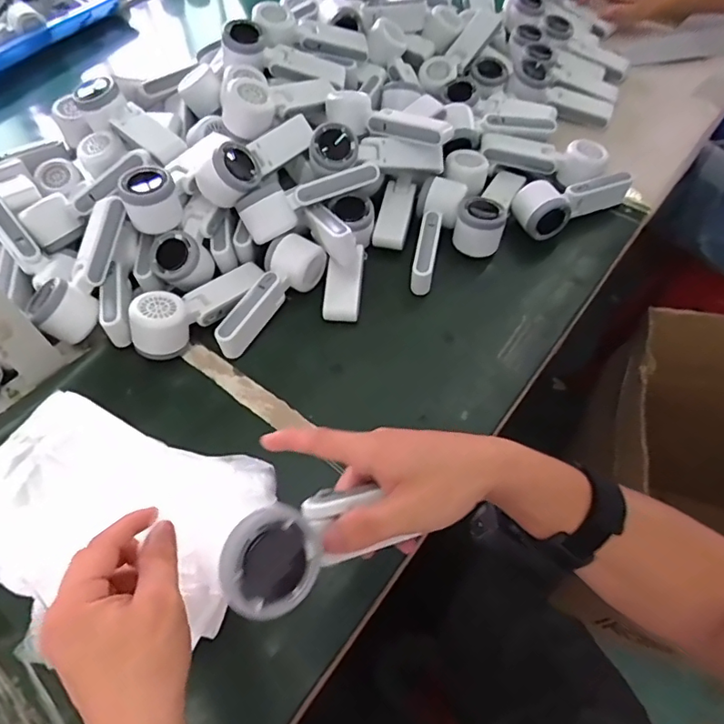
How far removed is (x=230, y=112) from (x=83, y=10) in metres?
0.667

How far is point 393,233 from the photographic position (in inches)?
25.88

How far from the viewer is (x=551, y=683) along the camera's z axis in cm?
57.4

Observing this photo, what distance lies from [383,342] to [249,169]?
0.242m

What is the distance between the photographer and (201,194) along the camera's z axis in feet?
1.994

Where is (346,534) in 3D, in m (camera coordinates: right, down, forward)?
(-0.010, 0.105, 0.319)

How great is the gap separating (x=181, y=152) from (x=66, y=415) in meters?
0.345

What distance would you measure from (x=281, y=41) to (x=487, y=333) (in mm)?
485

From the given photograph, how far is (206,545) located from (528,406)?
48.09 inches

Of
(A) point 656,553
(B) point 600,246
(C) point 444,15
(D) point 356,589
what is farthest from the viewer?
(C) point 444,15

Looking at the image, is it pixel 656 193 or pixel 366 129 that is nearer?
pixel 366 129

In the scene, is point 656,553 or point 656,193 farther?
point 656,193

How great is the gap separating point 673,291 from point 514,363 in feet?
2.197

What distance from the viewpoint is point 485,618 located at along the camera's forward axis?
62.4 centimetres

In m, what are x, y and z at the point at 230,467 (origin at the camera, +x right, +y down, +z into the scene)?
(-0.116, 0.093, 0.460)

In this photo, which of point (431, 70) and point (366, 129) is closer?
point (366, 129)

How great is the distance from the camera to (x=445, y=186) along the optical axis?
66.3cm

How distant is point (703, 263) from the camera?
926mm

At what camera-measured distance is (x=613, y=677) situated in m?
0.588

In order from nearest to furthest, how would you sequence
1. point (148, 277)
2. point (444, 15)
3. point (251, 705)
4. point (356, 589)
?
point (251, 705) < point (356, 589) < point (148, 277) < point (444, 15)

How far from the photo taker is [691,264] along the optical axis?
37.21 inches

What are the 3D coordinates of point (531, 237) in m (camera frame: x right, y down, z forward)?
(0.217, -0.159, 0.667)

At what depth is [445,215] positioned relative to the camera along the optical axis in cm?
65.7
